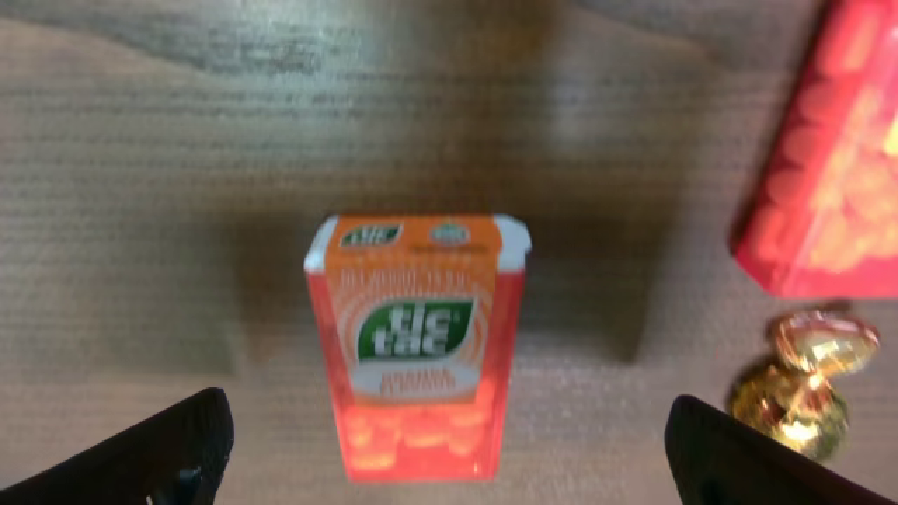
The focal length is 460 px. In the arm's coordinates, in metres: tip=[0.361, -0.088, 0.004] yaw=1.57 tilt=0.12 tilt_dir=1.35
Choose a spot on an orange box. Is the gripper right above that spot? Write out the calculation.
Orange box: pixel (417, 352)
Going straight down, the gripper lands at: (440, 422)
Error right in the picture ≈ -0.004 m
Error up in the picture ≈ 0.021 m
Picture right, in the arm's axes = (cos(yaw), sin(yaw)) = (cos(1.57), sin(1.57)) = (0.001, 1.000)
Picture up, in the arm's axes = (-sin(yaw), cos(yaw)) = (-1.000, 0.001)
Move = error right × picture right + error up × picture up = -0.004 × (0.001, 1.000) + 0.021 × (-1.000, 0.001) = (-0.021, -0.004) m
Target = tip + move = (0.361, -0.088) + (-0.021, -0.004) = (0.340, -0.092) m
Distance to move = √((-0.021)² + (-0.004)²) = 0.021 m
Lined up (within 0.02 m)? 0.021 ≥ 0.02, so no
